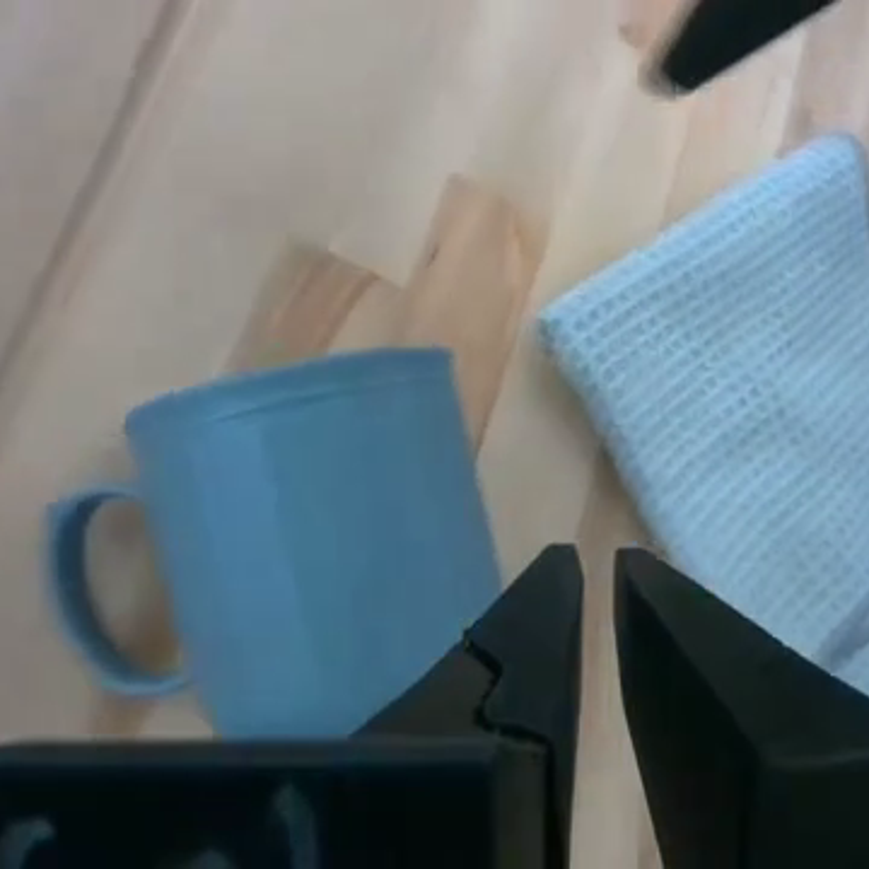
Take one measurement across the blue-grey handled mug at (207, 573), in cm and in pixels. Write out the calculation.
Actual size ≈ 12.0 cm
Opposite edges: (58, 608), (482, 511)
Size in the image = sqrt((482 - 58)^2 + (608 - 511)^2) = 435 px
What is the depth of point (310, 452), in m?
0.173
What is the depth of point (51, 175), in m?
0.228
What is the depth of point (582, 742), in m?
0.273
